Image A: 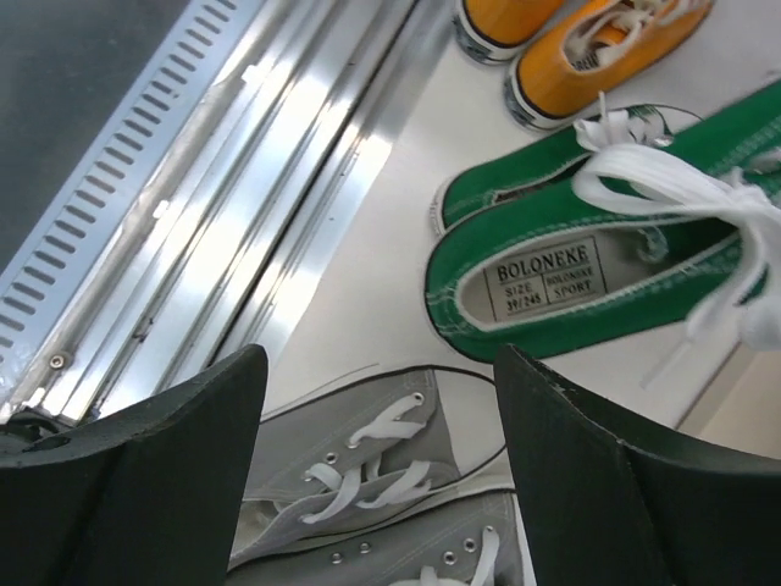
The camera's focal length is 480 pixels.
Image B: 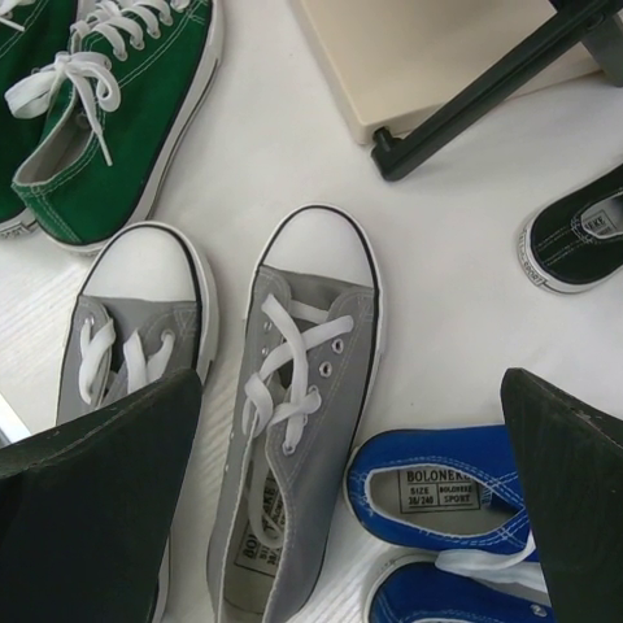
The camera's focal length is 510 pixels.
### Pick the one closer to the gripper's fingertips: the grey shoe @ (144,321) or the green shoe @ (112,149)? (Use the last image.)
the grey shoe

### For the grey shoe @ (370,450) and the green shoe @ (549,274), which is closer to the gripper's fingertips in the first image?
the green shoe

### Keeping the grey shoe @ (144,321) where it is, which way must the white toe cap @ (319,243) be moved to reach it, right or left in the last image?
left

